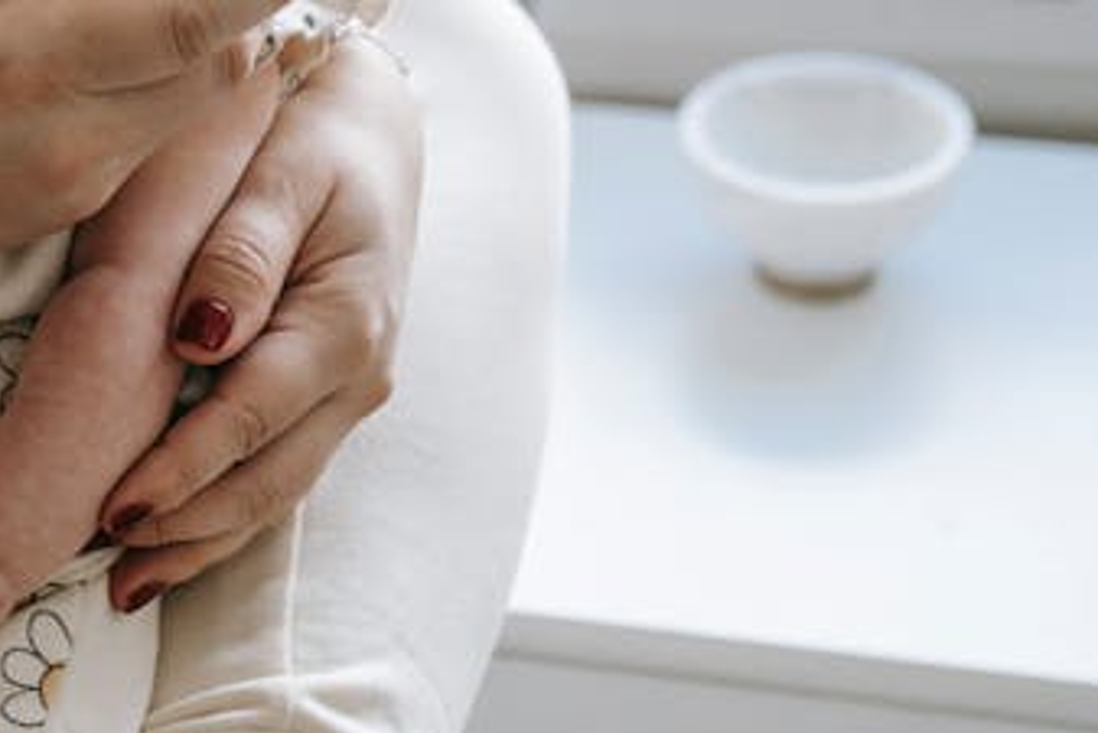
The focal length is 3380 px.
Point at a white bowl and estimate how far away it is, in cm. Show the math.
Location: (822, 158)
Edge pixels: (692, 161), (966, 151)
Size in pixels = sqrt((966 - 692)^2 + (161 - 151)^2) = 274 px
Actual size ≈ 11.2 cm
Depth = focal length * actual size / size in pixels = 3380 * 11.2 / 274 = 138.2 cm
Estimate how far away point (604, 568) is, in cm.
125.0
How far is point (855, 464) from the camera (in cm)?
128.2
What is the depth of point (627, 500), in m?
1.276
